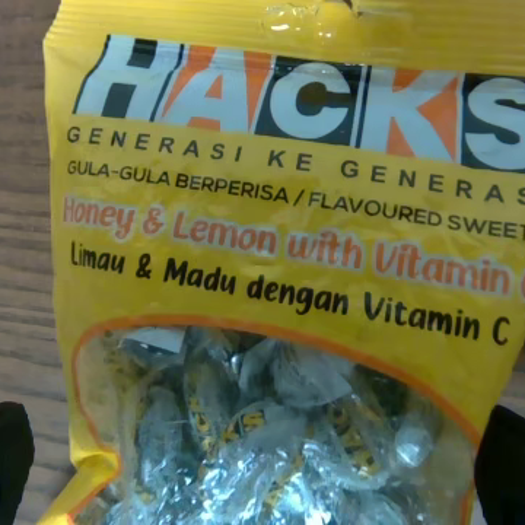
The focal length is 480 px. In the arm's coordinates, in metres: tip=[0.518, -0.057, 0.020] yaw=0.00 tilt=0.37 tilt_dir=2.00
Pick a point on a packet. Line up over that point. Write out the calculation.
Packet: at (325, 153)
Spot straight below the gripper: (243, 430)
Offset right in the image ≈ 0.015 m
Offset up in the image ≈ 0.054 m
Image right, in the arm's axes = (cos(yaw), sin(yaw)) = (cos(0.00), sin(0.00)) = (1.000, 0.000)
Image up, in the arm's axes = (-sin(yaw), cos(yaw)) = (0.000, 1.000)
Move = offset right × image right + offset up × image up = 0.015 × (1.000, 0.000) + 0.054 × (0.000, 1.000) = (0.015, 0.054) m
New position = tip + move = (0.518, -0.057) + (0.015, 0.054) = (0.533, -0.003) m
Distance to move = √(0.015² + 0.054²) = 0.056 m
Lined up to begin with (within 0.02 m)? 0.056 ≥ 0.02, so no
